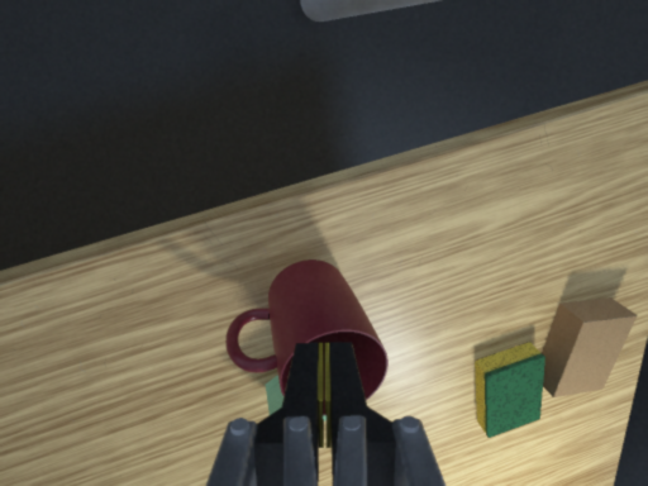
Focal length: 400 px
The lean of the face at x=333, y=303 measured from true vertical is 1°.
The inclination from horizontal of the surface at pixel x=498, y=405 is 0°.
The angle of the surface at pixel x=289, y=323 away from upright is 1°.
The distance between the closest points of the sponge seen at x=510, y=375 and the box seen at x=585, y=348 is 0.6 cm.
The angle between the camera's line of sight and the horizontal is 61°.
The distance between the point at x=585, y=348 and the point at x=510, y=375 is 8.6 cm.
